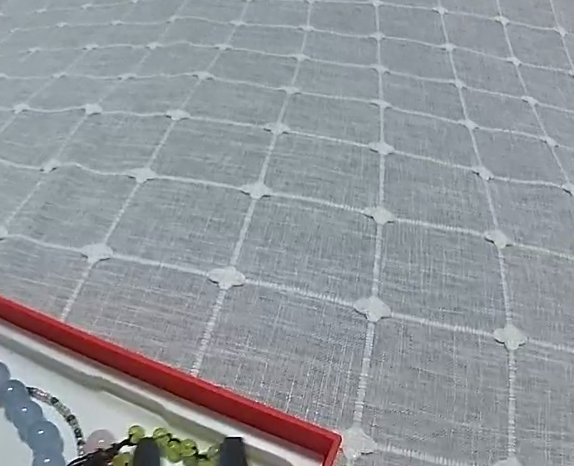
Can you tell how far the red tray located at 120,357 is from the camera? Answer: About 15.7 centimetres
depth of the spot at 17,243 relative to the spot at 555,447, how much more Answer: About 7.5 centimetres
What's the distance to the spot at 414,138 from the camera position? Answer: About 36.0 centimetres
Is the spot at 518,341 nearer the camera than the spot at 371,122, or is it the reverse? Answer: The spot at 518,341
